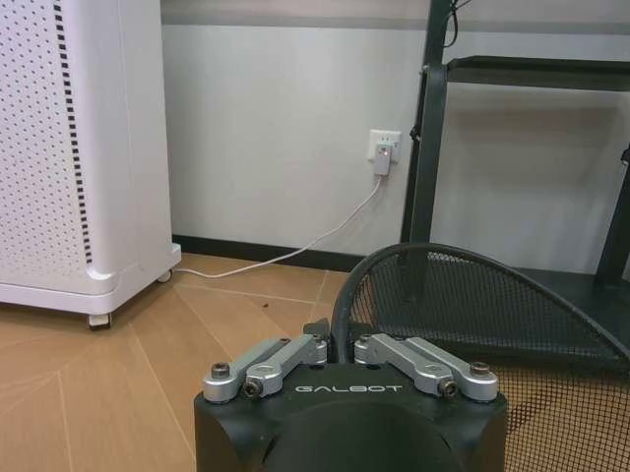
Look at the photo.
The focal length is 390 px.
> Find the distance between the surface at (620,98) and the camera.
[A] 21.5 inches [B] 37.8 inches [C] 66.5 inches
B
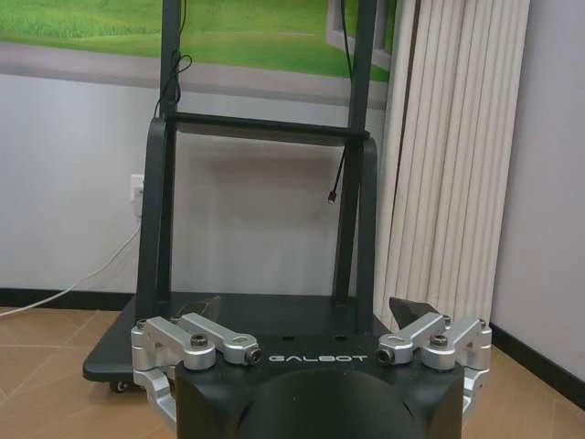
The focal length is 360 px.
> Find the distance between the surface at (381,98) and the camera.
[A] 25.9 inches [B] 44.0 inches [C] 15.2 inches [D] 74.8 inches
B
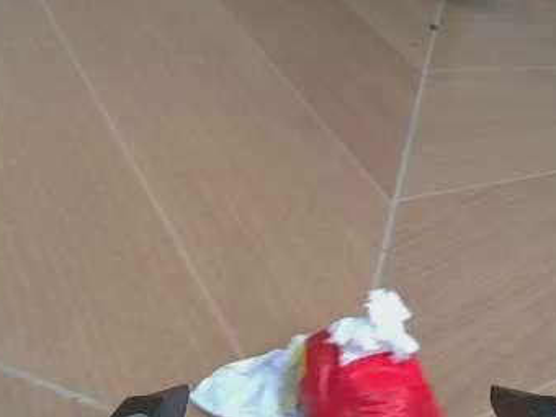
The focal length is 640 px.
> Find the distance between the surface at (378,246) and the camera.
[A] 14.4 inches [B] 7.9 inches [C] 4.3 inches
A
